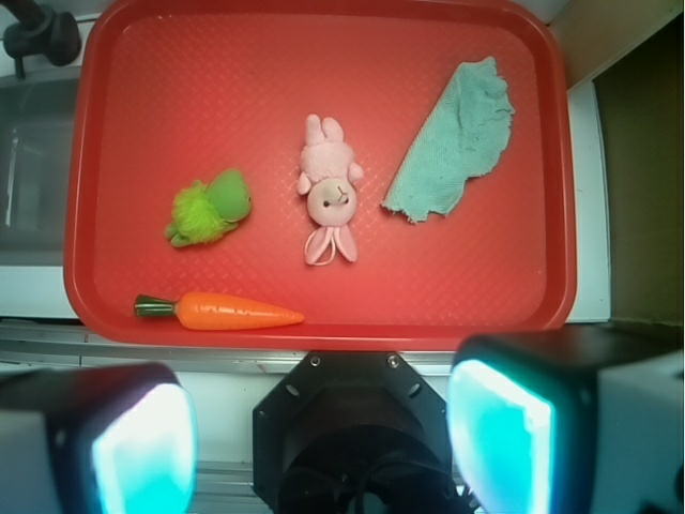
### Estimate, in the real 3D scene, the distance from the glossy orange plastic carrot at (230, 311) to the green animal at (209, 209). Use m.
~0.075 metres

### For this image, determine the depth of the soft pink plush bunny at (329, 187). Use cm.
~25.1 centimetres

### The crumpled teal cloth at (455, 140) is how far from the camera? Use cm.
~28.0 centimetres

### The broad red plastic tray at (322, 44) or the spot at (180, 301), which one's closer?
the spot at (180, 301)

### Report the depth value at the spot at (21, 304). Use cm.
~28.0 centimetres

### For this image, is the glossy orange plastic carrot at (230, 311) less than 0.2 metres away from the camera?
no

